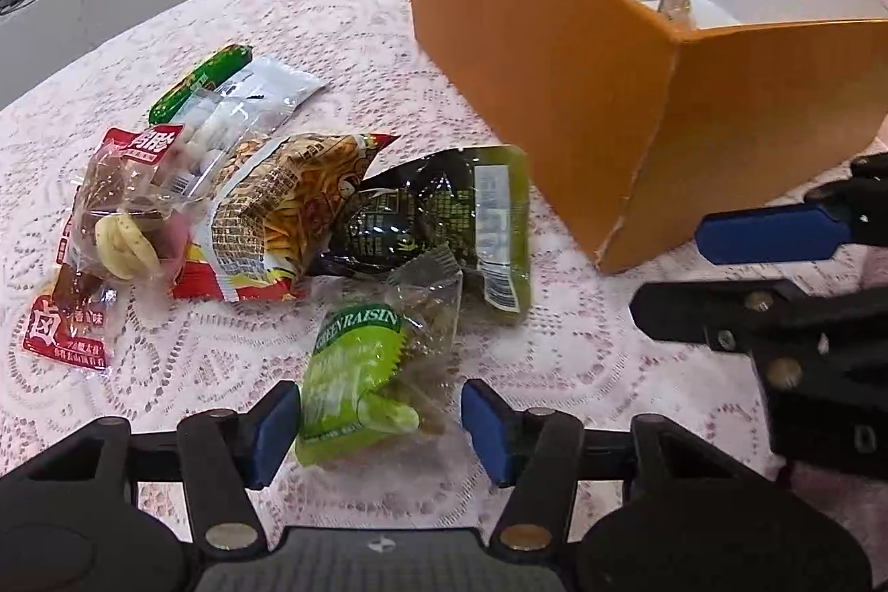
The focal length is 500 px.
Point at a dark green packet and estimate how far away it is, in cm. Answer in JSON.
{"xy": [465, 200], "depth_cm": 21.1}
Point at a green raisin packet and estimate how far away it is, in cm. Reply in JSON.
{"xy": [376, 382], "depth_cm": 13.2}
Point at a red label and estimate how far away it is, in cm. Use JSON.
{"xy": [48, 339], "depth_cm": 21.0}
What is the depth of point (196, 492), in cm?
7.1
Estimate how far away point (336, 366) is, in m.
0.143
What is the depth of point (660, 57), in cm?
11.5
